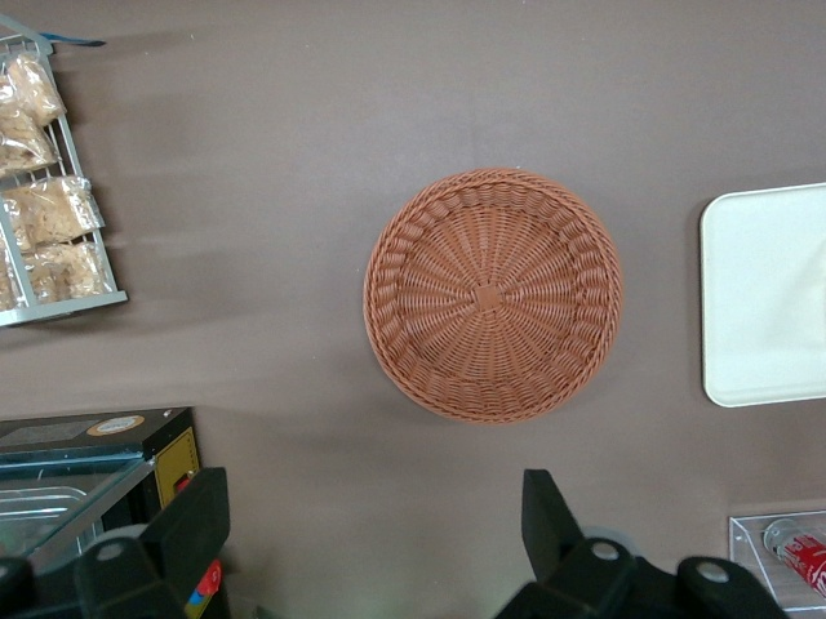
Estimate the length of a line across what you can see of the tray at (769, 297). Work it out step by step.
Physical size ≈ 26.5 cm
Edges: (762, 190), (762, 404)
Size in pixels = 404 - 190 = 214 px
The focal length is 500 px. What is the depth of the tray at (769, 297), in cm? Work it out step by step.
Distance = focal length · physical size / size in pixels = 500 · 26.5 / 214 = 61.9 cm
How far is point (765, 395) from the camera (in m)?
0.629
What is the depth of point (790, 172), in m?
0.588
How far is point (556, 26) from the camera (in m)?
0.568
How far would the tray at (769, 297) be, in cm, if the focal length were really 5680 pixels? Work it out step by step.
Distance = focal length · physical size / size in pixels = 5680 · 26.5 / 214 = 703.4 cm
